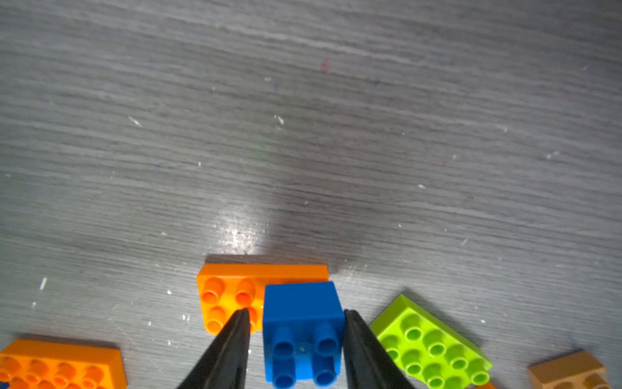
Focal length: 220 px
Relative to the gripper, how far over to the left or right is the green brick at (431,339) (cm)? No need to be exact. Just the number. Count right as positive. -> 6
aim check on the blue brick at (299,300), tolerance 2 centimeters -> yes
In the eye-in-hand camera, how far vertically is the green brick at (431,339) from the gripper's approach line (cm)? No need to be exact. Just the number. Count up as positive. -> -2
